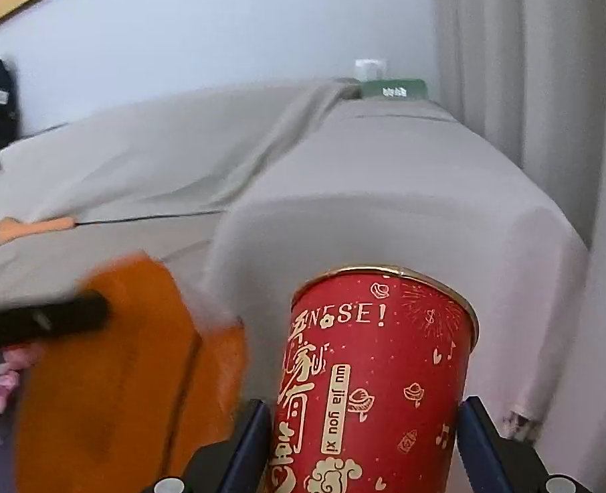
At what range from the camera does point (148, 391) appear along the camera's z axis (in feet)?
0.599

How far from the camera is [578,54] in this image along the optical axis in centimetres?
26.2

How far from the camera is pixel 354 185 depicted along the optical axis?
1.019 feet

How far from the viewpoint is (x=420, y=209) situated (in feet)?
0.960

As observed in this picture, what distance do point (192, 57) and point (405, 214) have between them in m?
1.050

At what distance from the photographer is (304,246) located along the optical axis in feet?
1.046

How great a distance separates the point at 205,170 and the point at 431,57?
65.4cm

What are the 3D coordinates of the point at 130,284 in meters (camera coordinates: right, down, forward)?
(-0.085, 0.016, 0.191)

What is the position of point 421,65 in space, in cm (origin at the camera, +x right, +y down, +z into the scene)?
(29.9, -50.0, 101.5)

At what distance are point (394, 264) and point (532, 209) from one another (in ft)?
0.370

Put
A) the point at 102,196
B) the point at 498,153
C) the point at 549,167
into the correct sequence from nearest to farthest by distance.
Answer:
the point at 549,167
the point at 498,153
the point at 102,196

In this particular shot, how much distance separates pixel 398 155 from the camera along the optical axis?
37.1cm

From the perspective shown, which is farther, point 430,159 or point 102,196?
point 102,196

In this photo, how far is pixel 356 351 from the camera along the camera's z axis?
0.102 meters

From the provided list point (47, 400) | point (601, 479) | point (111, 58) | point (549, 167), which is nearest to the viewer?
point (47, 400)

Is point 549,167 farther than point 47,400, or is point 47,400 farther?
point 549,167

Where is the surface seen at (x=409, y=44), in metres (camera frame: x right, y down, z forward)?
(0.265, -0.555, 1.002)

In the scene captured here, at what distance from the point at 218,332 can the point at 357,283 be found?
0.126m

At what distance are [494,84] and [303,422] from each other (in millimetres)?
492

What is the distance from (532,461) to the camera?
0.231ft

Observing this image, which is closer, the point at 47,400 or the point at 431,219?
the point at 47,400

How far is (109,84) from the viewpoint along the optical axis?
1158mm

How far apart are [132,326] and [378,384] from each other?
13.8 centimetres
